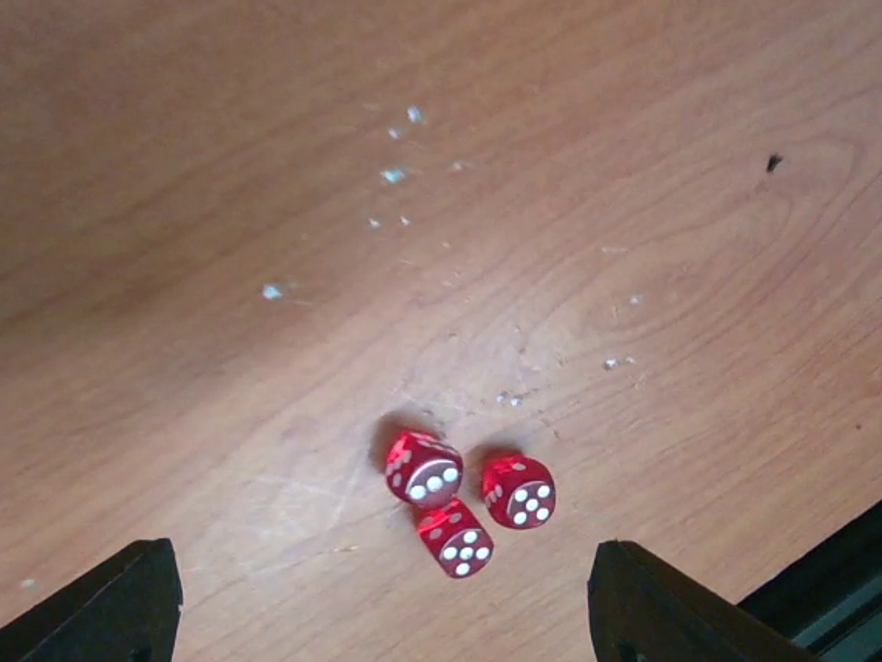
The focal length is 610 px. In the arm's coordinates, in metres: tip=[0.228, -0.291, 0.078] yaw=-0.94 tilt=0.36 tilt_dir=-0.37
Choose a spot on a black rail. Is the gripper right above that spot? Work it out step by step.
Black rail: pixel (836, 603)
Going straight down, the gripper lands at: (305, 430)
Offset right in the image ≈ 0.209 m
Offset up in the image ≈ -0.096 m
Image right, in the arm's axes = (cos(yaw), sin(yaw)) = (cos(-0.94), sin(-0.94)) = (0.590, -0.808)
Image up, in the arm's axes = (-sin(yaw), cos(yaw)) = (0.808, 0.590)
Move = offset right × image right + offset up × image up = 0.209 × (0.590, -0.808) + (-0.096) × (0.808, 0.590) = (0.046, -0.226) m
New position = tip + move = (0.228, -0.291) + (0.046, -0.226) = (0.274, -0.517) m
Length of the move = √(0.046² + (-0.226)²) = 0.231 m
Lined up (within 0.02 m)? 0.231 ≥ 0.02, so no
